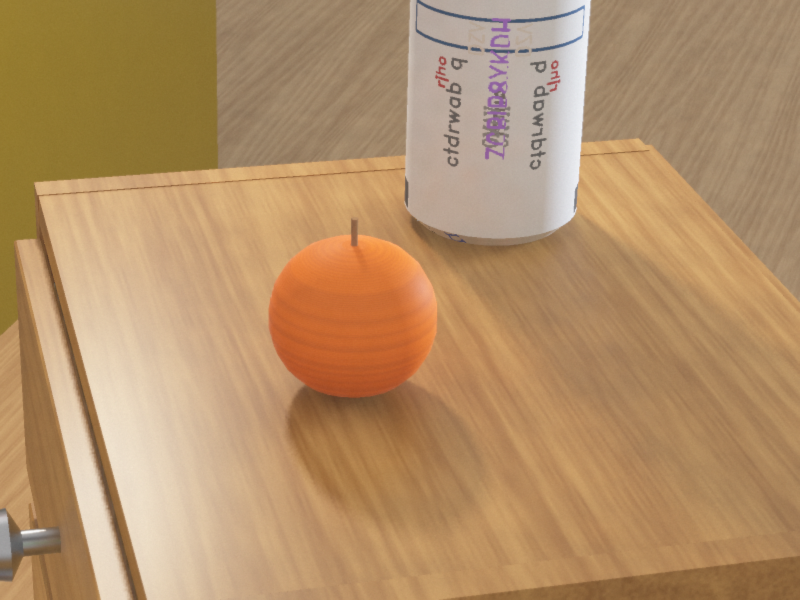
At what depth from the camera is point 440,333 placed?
830 millimetres

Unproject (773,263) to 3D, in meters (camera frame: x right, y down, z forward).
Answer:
(0.577, -0.056, 3.399)

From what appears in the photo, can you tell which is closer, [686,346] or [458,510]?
[458,510]

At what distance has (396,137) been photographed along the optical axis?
3830mm

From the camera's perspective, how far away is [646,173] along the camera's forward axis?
0.98 metres

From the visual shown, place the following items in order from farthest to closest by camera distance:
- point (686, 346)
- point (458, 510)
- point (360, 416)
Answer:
point (686, 346), point (360, 416), point (458, 510)

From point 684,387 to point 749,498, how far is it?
0.256 ft

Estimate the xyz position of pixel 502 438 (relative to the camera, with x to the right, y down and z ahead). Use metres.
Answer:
(0.035, 0.048, 0.759)

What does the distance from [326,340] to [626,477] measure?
0.11 m

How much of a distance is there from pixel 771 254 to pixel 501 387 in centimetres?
269.4

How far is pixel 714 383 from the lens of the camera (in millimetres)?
799

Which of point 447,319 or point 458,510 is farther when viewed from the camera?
point 447,319

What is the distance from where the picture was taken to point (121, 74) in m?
2.20

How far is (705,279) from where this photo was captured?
879mm

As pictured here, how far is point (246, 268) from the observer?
2.877 feet

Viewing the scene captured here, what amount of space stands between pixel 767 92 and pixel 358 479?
3.45 meters

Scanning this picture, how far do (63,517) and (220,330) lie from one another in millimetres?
91

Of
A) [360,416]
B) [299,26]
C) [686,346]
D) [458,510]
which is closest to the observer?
[458,510]

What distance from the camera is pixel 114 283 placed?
2.826 ft

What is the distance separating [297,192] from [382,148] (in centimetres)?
284.3

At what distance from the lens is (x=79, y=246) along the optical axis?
35.10 inches

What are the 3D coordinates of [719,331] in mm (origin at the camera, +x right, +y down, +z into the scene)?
(122, 12, 837)
